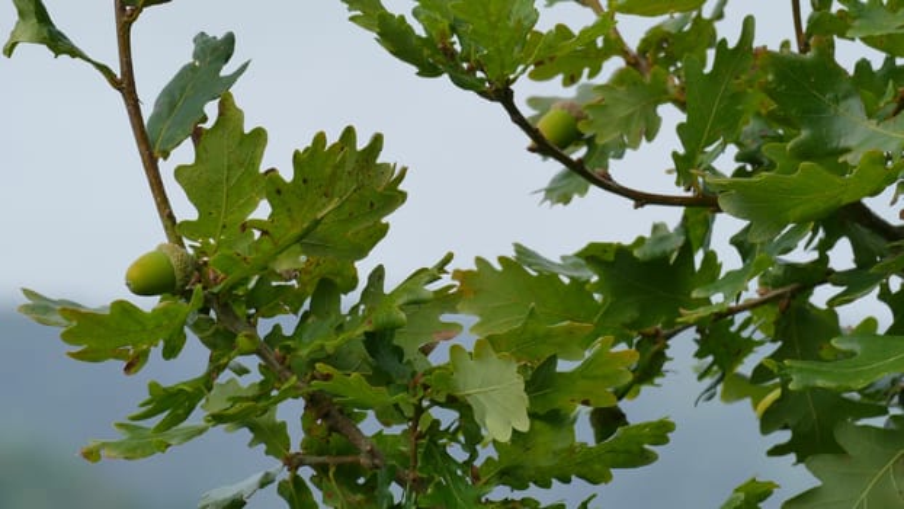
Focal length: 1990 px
What's the range from the camera to the sunlit leaf near (715,103)? A rough figure will do. Write numbers in words.
Thirty-three inches

Okay, and how long is the green acorn near (160,271)? A rough figure will do. Write numbers in words.
One inch

I want to know how far the green acorn near (160,271) is from the camera. A rough figure will do. Write numbers in words.
Twenty-six inches

Could you tell me whether the green acorn near (160,271) would fit into a gap 1.3 inches wide? Yes or no?
Yes

